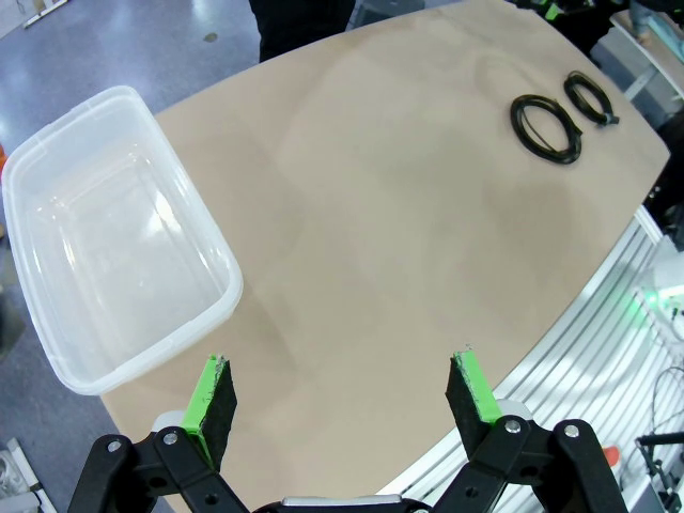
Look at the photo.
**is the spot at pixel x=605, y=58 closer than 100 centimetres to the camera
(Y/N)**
N.

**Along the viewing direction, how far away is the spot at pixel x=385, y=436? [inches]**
16.2 inches.

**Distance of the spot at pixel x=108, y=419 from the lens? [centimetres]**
106.9 centimetres.

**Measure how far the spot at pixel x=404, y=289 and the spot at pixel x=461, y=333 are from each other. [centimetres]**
9.2 centimetres.

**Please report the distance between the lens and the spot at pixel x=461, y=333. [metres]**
0.465 metres.

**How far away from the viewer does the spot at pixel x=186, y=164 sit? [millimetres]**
497 millimetres.

